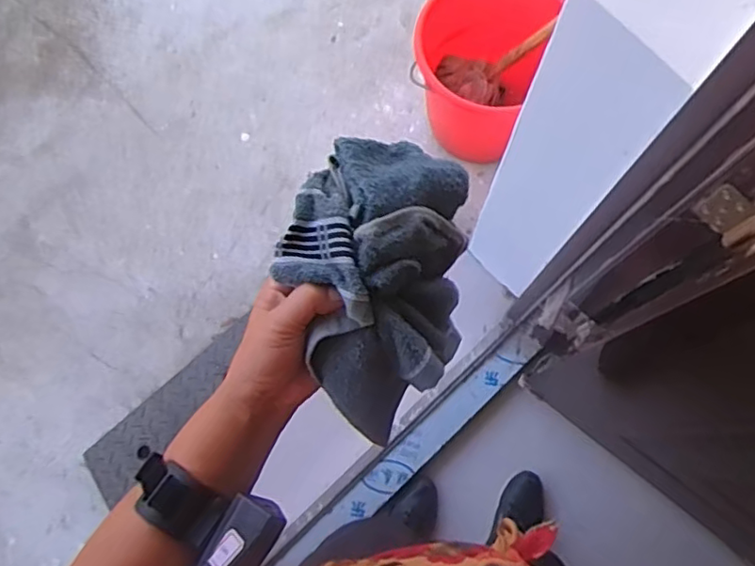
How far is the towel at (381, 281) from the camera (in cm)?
44.1
